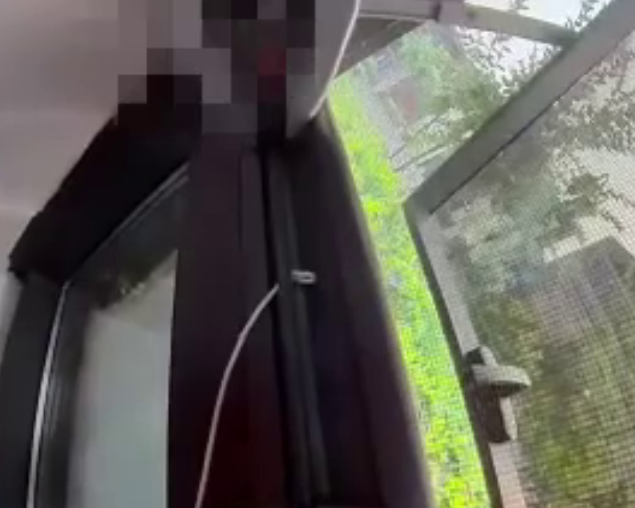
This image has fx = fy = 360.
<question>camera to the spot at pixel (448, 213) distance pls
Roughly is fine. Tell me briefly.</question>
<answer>Maybe 58 cm.</answer>
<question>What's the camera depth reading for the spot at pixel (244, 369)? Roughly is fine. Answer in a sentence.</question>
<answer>It's about 13 cm away.</answer>
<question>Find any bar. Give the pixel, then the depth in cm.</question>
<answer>(277, 340), 13 cm</answer>
